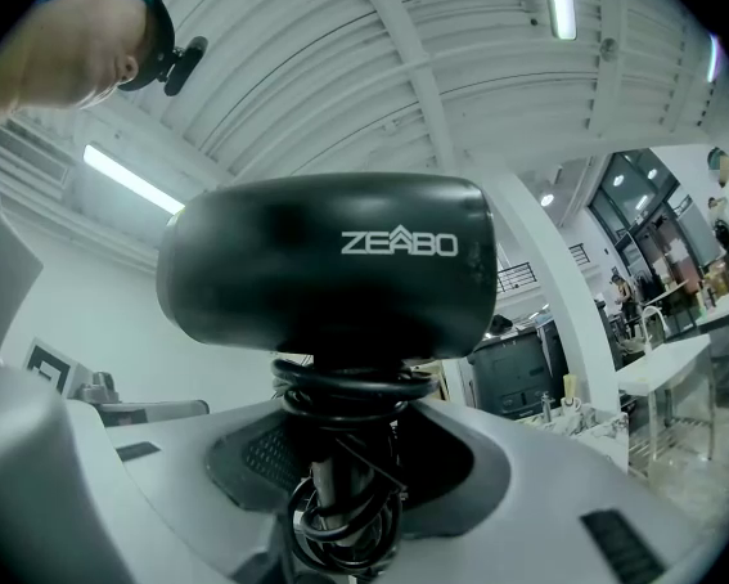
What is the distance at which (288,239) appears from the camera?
0.068m

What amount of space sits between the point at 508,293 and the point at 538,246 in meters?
6.121

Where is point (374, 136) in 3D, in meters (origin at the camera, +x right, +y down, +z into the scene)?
(0.088, -1.259, 1.340)

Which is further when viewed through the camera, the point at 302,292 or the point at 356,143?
the point at 356,143

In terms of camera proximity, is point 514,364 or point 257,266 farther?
point 514,364

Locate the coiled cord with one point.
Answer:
[354, 381]

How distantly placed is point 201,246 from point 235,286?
2.6 cm

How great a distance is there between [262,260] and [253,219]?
0.018 m

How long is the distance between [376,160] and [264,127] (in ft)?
3.124

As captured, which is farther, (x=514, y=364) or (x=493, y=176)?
(x=493, y=176)

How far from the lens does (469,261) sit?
0.221ft

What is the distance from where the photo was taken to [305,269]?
0.069m

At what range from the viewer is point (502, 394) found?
1099 mm

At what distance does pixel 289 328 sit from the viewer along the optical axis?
7.8 cm

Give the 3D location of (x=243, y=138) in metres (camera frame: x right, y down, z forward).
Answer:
(-0.916, -1.183, 1.113)

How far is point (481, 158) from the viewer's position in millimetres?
1425

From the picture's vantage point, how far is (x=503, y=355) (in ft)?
3.885

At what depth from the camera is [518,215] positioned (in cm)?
114.0
